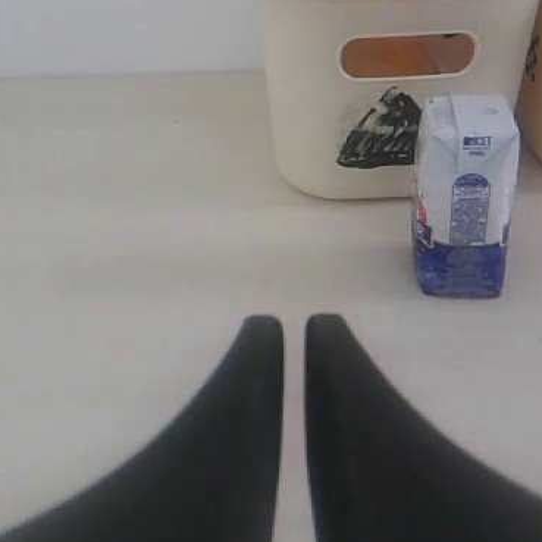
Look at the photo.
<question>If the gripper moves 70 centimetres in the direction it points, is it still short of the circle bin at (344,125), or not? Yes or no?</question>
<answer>No</answer>
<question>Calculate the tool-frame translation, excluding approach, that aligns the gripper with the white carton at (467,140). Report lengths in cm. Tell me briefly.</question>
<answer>Move 8.0 centimetres to the right and 2.3 centimetres down.</answer>
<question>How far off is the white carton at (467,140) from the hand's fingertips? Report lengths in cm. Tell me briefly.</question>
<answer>approx 24.7 centimetres</answer>
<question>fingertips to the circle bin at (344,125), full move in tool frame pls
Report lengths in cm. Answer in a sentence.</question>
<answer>You'd move 2.8 centimetres to the right, 4.2 centimetres down and 33.3 centimetres forward.</answer>
